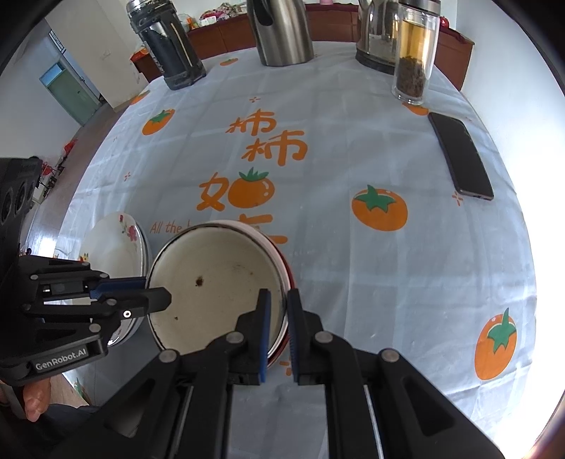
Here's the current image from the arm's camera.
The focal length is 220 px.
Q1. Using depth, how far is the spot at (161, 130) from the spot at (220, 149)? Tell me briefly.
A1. Around 19.2 cm.

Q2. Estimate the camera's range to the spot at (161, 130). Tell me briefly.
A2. 35.6 cm.

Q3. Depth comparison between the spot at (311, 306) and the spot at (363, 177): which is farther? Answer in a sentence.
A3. The spot at (363, 177) sits farther back.

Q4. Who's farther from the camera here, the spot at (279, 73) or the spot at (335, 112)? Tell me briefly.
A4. Farther: the spot at (279, 73)

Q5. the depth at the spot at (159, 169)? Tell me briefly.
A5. 30.5 cm or so.

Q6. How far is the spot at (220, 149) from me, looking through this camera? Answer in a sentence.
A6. The camera is 28.8 cm from the spot at (220, 149).

